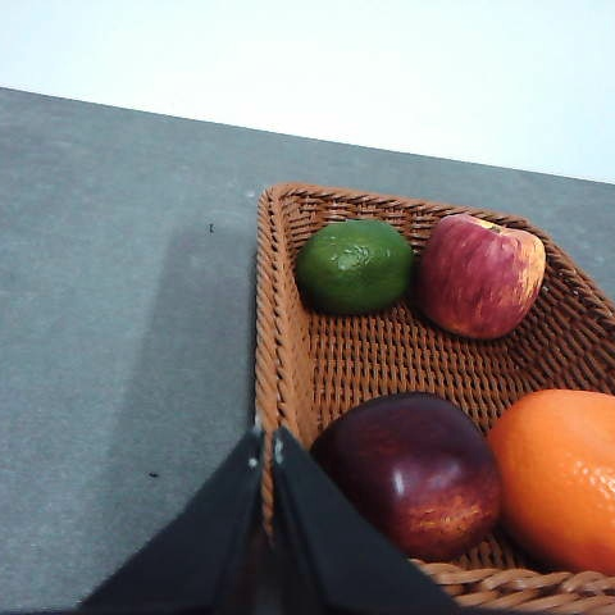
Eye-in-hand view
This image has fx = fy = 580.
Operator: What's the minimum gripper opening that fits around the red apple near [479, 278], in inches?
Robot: Approx. 2.7 inches.
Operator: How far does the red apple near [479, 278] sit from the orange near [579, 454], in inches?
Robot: Approx. 5.3 inches.
